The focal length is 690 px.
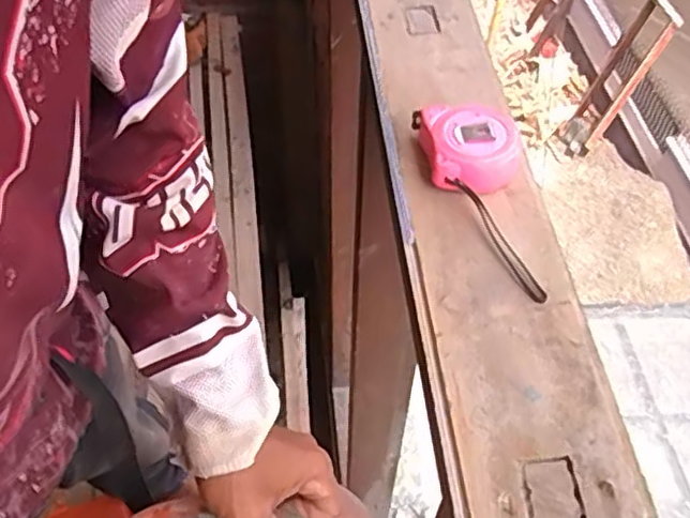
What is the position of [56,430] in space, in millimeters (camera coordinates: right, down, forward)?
(-200, 119, 479)

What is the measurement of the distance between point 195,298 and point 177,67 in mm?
140

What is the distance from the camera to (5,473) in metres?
0.440

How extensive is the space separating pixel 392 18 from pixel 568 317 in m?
0.436

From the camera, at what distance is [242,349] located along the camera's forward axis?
46.7cm

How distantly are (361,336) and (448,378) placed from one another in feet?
2.756

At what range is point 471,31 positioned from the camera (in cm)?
79.2

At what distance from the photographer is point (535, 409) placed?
1.623 ft

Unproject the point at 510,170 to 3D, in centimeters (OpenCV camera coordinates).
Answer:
(14.2, -7.6, 59.2)

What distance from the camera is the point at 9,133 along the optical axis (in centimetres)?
26.6

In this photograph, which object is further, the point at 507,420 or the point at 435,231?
the point at 435,231

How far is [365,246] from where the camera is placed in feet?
3.497

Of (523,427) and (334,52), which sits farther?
(334,52)

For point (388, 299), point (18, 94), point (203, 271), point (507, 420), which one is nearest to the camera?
point (18, 94)

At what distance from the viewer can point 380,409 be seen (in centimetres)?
153.9

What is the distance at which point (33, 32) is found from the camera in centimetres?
25.1

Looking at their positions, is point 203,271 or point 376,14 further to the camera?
point 376,14

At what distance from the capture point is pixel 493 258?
579mm

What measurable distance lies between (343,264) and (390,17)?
1.326 metres

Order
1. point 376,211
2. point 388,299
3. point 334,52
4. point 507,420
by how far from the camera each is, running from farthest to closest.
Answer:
point 334,52 > point 388,299 > point 376,211 > point 507,420

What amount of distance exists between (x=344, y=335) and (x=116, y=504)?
1.409 metres

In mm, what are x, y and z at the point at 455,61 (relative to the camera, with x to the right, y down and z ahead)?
(120, -214, 751)

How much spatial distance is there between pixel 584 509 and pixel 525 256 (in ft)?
0.667
